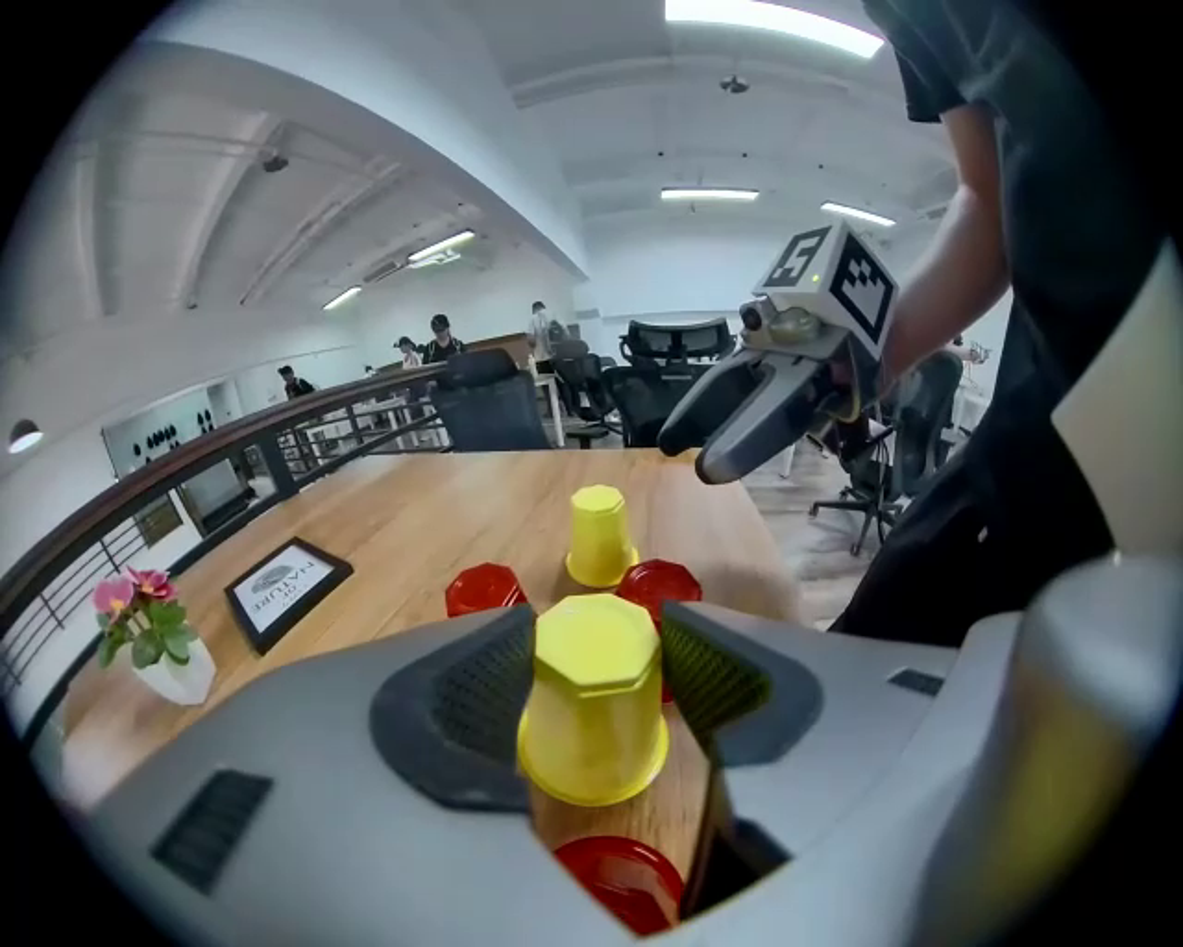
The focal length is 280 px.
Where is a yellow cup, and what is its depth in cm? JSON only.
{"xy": [601, 553], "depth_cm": 24.5}
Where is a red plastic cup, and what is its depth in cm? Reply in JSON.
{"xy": [483, 587], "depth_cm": 15.9}
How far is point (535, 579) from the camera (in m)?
0.265
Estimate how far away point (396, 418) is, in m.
2.827
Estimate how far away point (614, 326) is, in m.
4.173
